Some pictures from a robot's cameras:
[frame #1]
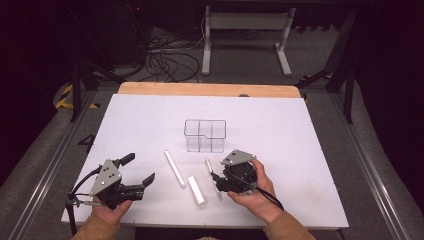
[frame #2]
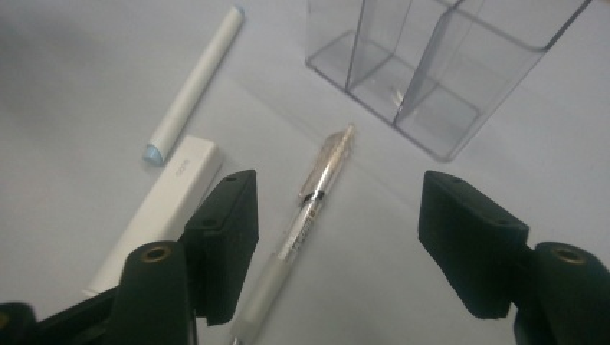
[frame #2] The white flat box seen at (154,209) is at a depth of 0.15 m.
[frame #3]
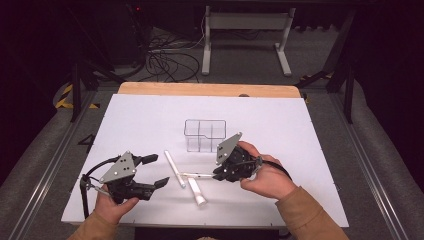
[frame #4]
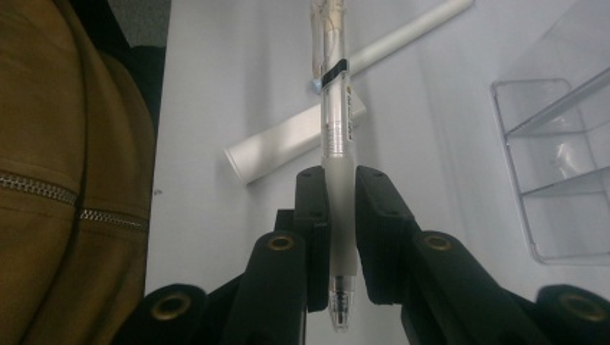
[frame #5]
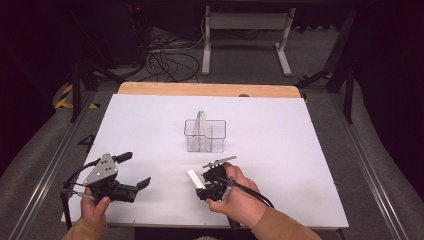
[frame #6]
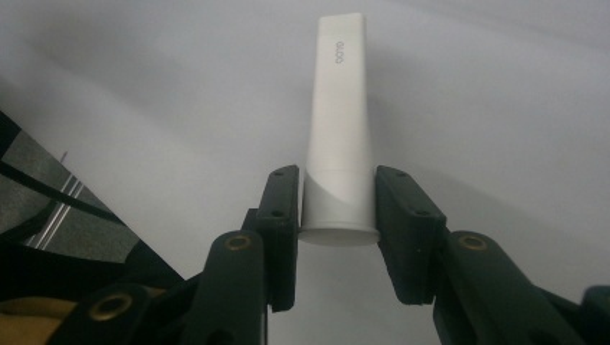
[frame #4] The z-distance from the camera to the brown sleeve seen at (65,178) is 0.18 m.
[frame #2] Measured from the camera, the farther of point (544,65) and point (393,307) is point (544,65).
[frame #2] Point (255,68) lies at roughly 0.23 m from the camera.
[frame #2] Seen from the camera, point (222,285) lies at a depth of 0.06 m.
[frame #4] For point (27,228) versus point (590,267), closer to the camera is point (27,228).
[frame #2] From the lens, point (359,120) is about 0.21 m away.
